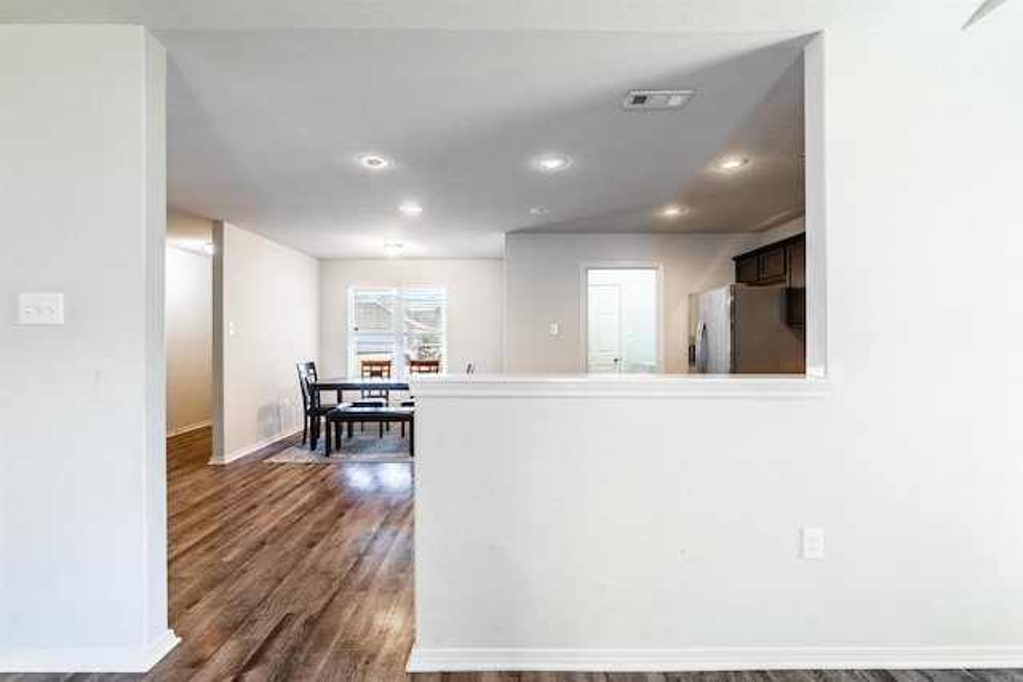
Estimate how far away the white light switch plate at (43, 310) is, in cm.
174.0
